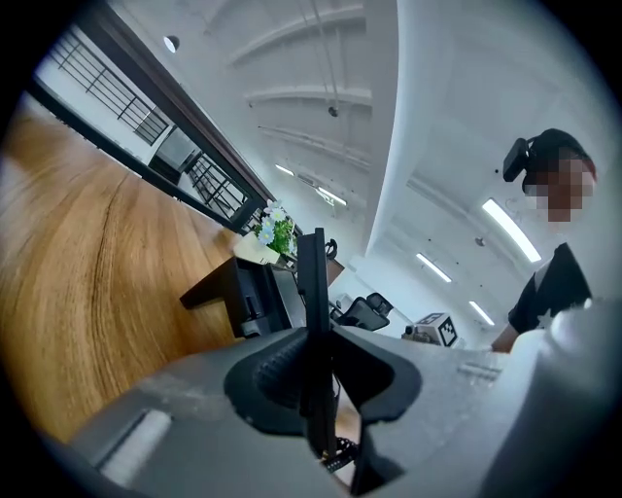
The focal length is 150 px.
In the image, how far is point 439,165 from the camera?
1.928 metres

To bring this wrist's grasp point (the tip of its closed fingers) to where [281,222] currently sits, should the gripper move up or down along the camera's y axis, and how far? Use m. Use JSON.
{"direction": "up", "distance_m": 0.127}

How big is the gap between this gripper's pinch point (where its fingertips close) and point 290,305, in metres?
0.062

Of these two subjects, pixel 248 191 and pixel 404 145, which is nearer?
pixel 248 191

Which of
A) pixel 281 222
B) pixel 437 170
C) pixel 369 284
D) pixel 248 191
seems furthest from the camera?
pixel 369 284

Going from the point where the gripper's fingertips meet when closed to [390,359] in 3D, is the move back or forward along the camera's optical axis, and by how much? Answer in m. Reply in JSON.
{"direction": "back", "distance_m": 0.054}

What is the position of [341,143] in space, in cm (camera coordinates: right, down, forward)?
(63.5, -265.4, 310.9)

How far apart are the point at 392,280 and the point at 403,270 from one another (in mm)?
529

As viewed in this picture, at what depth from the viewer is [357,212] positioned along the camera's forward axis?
15.840 feet

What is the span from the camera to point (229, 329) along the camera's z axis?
0.163 meters

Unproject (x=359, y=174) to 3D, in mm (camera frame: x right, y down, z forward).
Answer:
(1148, -2039, 3554)

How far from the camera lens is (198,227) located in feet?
1.049

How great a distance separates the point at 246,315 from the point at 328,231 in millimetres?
5573

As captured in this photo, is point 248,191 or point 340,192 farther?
point 340,192

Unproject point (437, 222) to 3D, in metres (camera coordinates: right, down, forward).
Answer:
(2.826, -0.679, 2.803)

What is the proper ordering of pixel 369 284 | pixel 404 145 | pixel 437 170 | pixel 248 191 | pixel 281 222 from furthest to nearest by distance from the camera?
pixel 369 284 → pixel 437 170 → pixel 404 145 → pixel 248 191 → pixel 281 222

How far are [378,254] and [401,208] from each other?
1913mm

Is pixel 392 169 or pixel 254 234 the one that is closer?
pixel 254 234

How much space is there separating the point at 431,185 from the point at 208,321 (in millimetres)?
3608

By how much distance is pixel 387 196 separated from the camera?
213.9 centimetres

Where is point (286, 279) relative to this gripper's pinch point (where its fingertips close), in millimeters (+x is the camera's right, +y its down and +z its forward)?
(-46, -17, 76)

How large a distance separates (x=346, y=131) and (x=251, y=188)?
10.937 feet

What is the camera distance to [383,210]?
2514 millimetres

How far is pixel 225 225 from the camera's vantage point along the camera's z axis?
62.2cm

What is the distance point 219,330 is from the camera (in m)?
0.148

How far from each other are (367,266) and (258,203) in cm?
465.5

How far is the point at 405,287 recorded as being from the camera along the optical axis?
4185 mm
